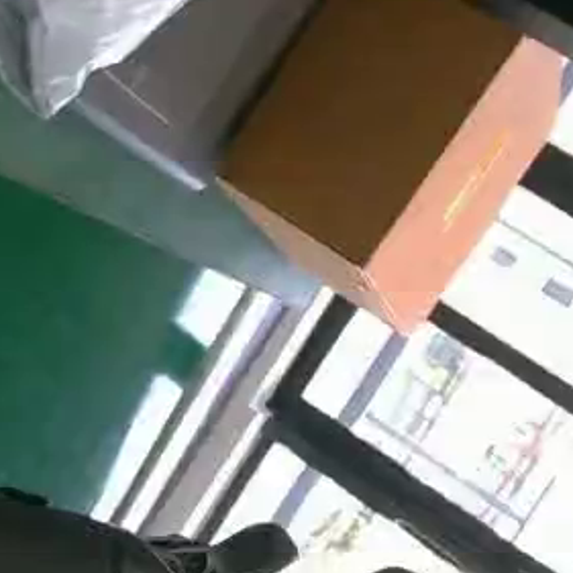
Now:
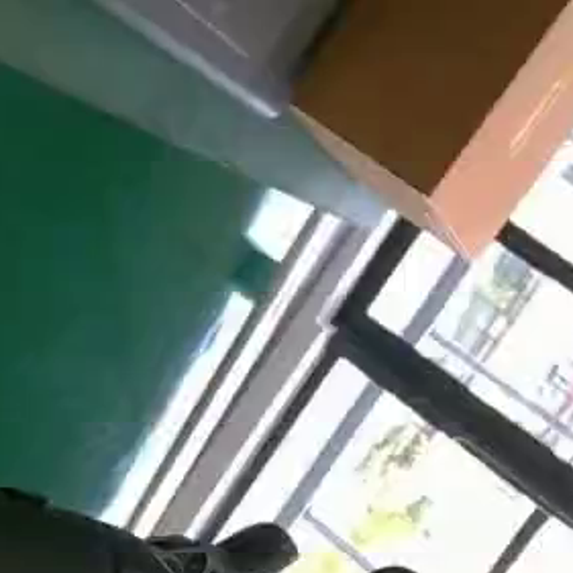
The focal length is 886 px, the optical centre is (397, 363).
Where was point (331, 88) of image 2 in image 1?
[258, 162]
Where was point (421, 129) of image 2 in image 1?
[351, 204]
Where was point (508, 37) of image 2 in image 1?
[439, 107]
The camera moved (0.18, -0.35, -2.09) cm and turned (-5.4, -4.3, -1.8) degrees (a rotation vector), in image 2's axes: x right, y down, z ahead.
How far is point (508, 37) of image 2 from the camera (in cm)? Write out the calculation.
Same point in image 1: (439, 107)
Lens distortion: small
With the camera's turn undone = (439, 107) rotated by (5.4, 4.3, 1.8) degrees = (518, 14)
Shift in y = 14 - 37 = -23 px
Pixels from centre = 14 - 363 = -349 px
Depth = (focal length * move down - pixels from centre * move ahead) / shift = (886 * (-0.35) - (-349) * (-2.09)) / (-23) = (-310.1 - 729.41) / (-23) = -1039.51 / (-23) = 45.2 cm
